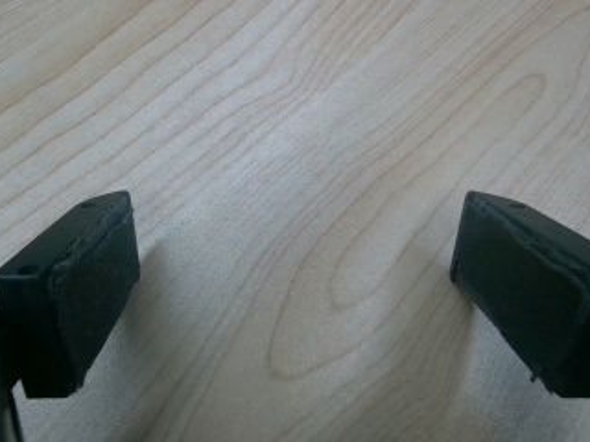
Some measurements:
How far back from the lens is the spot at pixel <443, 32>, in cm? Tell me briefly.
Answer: Looks like 15.6 cm.
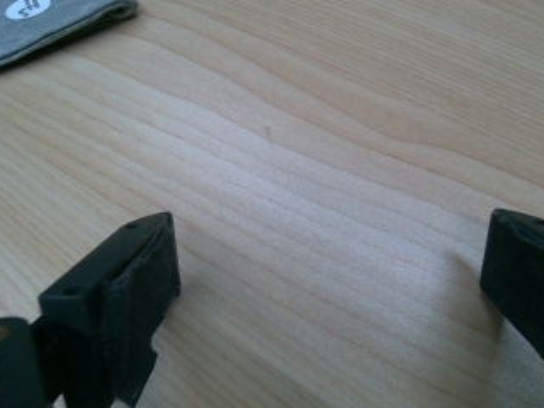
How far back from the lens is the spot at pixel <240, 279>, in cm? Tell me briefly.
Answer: Looks like 10.4 cm.
